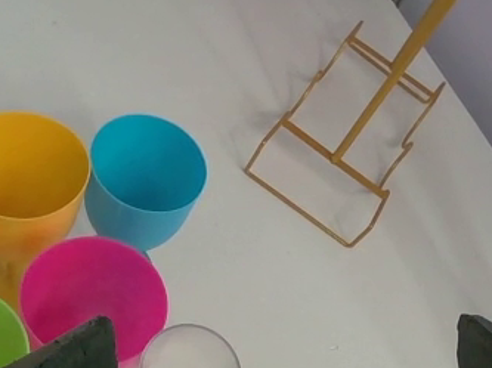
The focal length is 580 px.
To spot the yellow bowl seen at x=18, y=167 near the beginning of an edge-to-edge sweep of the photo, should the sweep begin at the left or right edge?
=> Left.
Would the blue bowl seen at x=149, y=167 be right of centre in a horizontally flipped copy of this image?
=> Yes.
